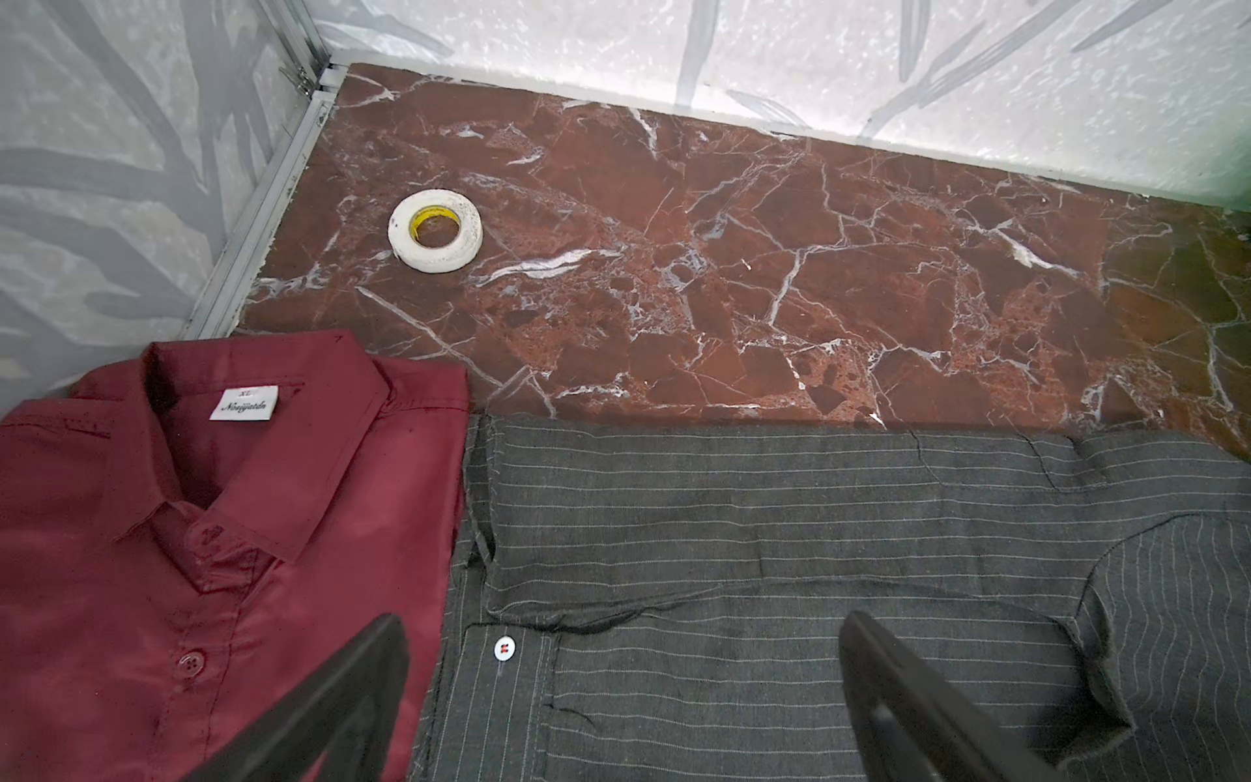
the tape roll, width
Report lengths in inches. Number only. 3
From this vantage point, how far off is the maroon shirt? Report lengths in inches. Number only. 10
